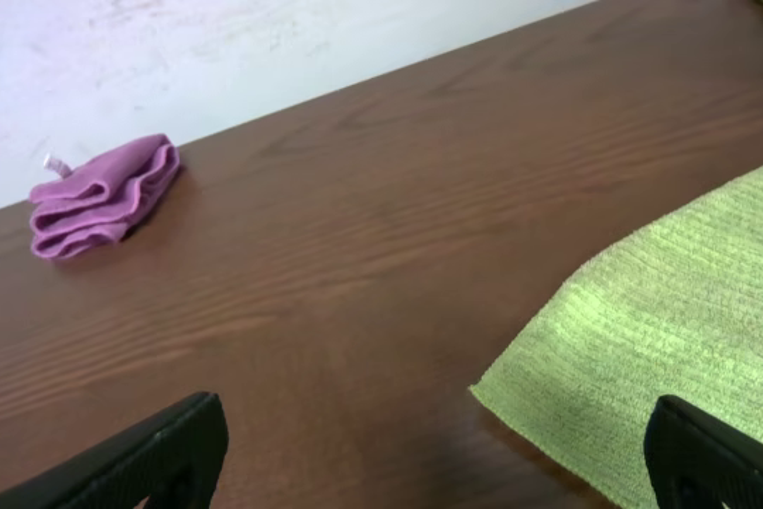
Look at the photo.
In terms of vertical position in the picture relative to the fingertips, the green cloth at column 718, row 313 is further up.
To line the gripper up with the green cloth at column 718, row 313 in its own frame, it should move 15.4 centimetres right and 6.3 centimetres down.
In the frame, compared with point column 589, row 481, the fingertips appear higher.
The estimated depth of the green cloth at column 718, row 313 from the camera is 24.4 centimetres.
